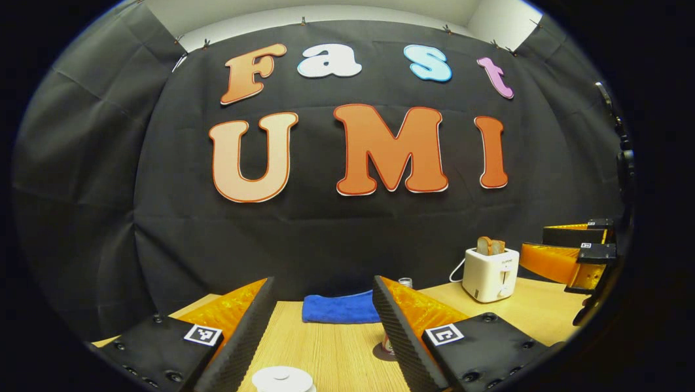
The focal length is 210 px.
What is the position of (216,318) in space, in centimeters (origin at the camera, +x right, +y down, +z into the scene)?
(-6.6, 7.5, 7.6)

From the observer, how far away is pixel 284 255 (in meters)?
0.604

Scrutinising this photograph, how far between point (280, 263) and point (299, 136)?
460mm

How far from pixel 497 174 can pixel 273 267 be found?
0.843 meters

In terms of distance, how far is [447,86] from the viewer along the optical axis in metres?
0.641

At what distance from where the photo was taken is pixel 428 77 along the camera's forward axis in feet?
2.118

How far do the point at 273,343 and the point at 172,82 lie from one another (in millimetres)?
1161

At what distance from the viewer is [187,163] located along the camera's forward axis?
0.569 m

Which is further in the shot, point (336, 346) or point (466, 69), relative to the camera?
point (466, 69)

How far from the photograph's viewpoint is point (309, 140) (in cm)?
61.3

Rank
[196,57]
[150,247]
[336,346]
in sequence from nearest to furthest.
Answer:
[336,346], [150,247], [196,57]

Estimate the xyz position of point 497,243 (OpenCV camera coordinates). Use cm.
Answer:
(46.7, 16.4, 50.6)

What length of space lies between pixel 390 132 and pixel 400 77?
0.899ft

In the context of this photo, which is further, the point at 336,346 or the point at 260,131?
the point at 260,131

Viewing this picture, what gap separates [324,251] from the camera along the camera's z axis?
24.29 inches

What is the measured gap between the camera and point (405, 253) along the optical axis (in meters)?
0.633

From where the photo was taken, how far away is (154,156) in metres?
0.513
